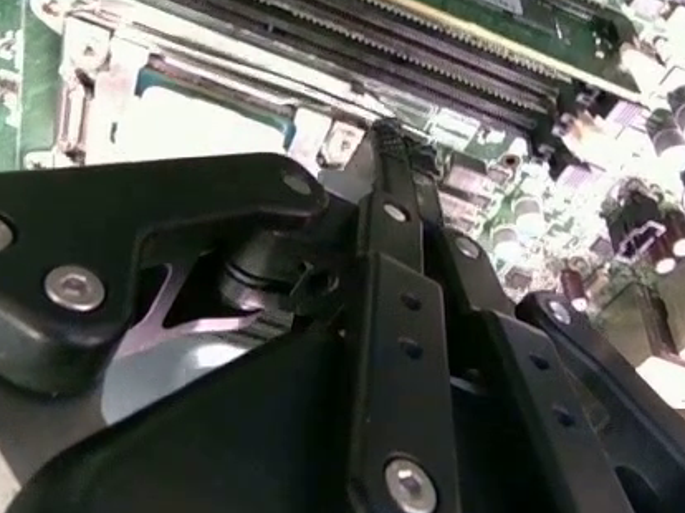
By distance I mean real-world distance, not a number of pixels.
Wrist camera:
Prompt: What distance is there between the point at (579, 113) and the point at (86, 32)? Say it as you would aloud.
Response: five inches

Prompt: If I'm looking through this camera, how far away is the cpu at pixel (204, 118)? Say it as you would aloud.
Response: seven inches

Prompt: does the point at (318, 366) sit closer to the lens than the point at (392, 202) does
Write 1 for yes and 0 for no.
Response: 1

